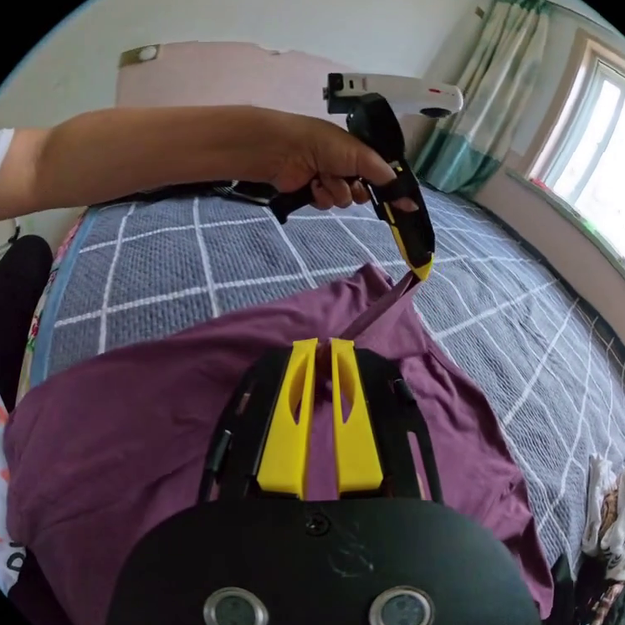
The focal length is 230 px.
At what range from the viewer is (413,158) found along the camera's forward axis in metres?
1.565

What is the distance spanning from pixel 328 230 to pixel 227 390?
435mm

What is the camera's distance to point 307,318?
31.7cm

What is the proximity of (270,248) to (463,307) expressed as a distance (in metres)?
0.442

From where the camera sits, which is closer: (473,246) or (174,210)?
(174,210)

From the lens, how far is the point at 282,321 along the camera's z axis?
0.305 meters

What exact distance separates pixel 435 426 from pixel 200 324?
34.9 cm

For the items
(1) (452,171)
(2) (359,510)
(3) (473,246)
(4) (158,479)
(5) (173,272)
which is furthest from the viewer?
(1) (452,171)

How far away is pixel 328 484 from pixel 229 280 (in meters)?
0.320

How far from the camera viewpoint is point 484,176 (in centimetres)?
131.4

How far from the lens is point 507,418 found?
290mm

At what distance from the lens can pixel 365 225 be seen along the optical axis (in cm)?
61.6

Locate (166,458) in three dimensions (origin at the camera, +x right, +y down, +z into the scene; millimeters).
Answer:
(-148, 135, 176)

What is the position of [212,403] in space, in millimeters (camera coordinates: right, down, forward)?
(-108, 93, 224)

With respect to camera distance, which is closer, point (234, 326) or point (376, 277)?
point (234, 326)

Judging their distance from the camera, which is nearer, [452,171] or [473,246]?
[473,246]

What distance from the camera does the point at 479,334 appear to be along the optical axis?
43.0 centimetres

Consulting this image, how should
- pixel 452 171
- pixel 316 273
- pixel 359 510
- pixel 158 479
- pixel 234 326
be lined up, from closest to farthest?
pixel 359 510
pixel 158 479
pixel 234 326
pixel 316 273
pixel 452 171

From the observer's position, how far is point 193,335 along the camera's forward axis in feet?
0.900

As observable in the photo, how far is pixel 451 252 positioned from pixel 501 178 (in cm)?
134.8

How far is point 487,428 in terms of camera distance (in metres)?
0.265

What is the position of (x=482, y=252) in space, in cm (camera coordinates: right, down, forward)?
(67.5, -26.6, 78.3)

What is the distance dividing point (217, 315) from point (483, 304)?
1.991 ft
